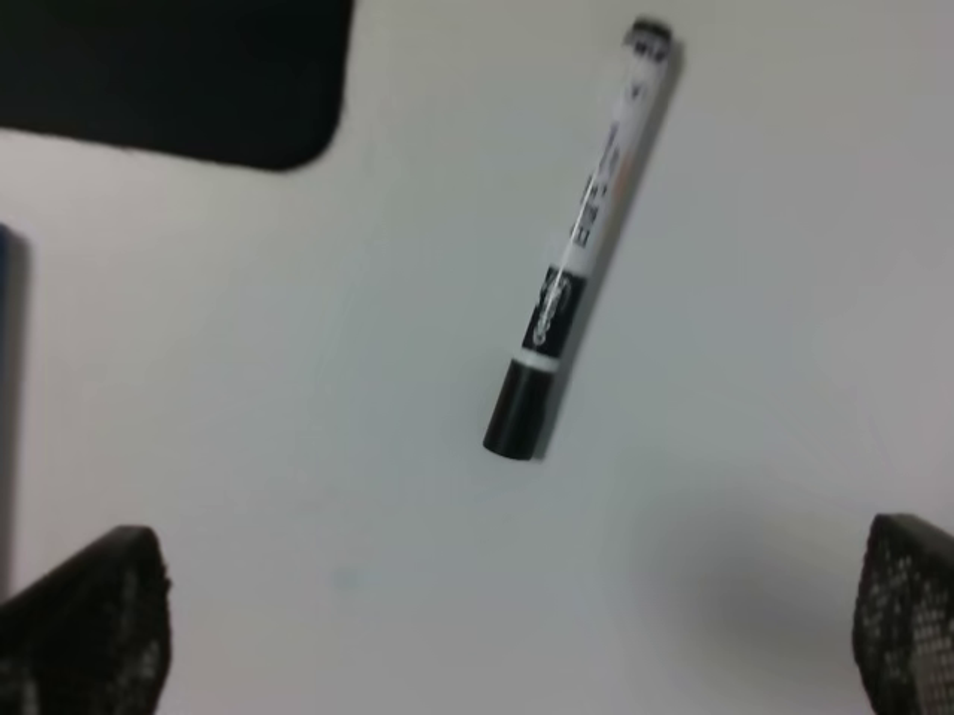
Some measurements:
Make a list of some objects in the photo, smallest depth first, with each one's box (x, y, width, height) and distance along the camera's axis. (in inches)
- black rectangular object: [0, 0, 352, 170]; 11.2 in
- black and white marker: [483, 18, 189, 442]; 11.3 in

